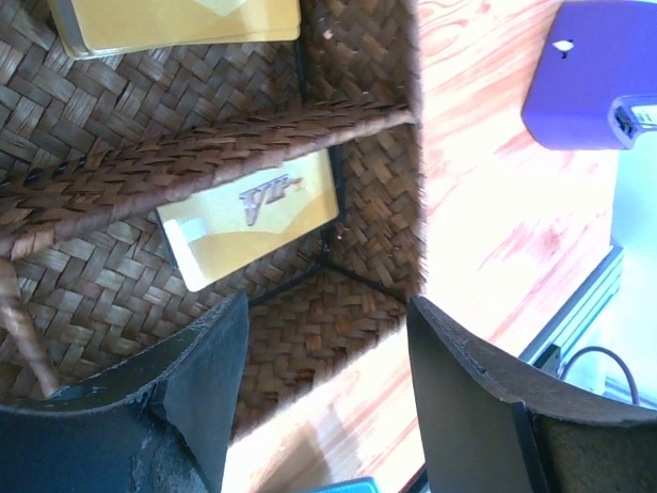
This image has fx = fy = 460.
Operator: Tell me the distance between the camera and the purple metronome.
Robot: approx. 13.0 inches
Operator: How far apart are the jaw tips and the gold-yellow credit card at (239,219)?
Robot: approx. 2.8 inches
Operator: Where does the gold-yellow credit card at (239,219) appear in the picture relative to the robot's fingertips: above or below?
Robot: above
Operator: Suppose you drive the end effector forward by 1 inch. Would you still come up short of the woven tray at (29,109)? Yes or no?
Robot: yes
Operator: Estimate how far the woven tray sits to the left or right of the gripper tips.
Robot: left by 4.2 inches
